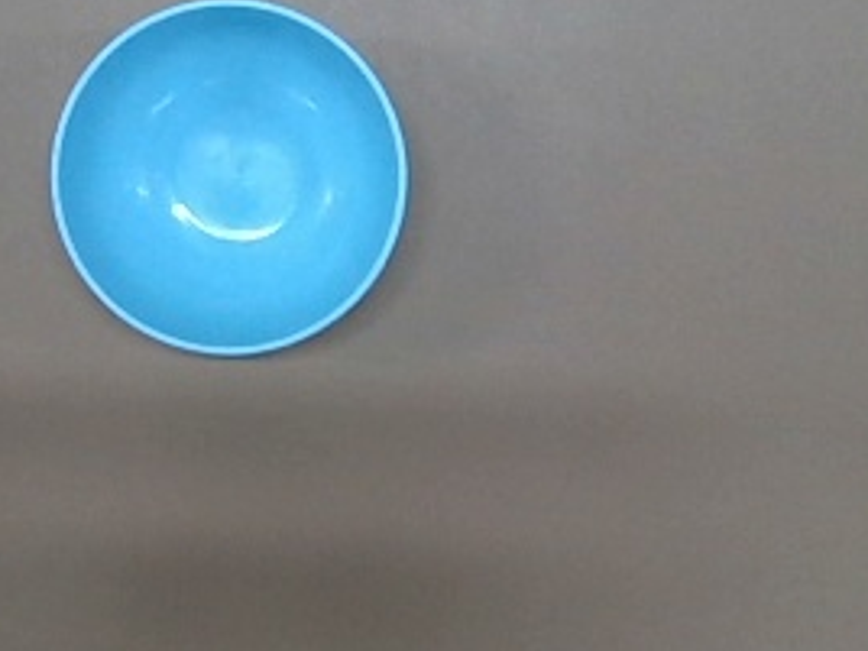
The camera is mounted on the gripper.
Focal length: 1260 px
Query: If the blue bowl seen at (x=228, y=150) were slid sideways to the nearer side edge of the photo, which edge would it reach, left or right?
Result: left
Query: Someone sees this photo reflected in a mirror. Which half, left or right, should they look at to find the blue bowl seen at (x=228, y=150)?
Result: right
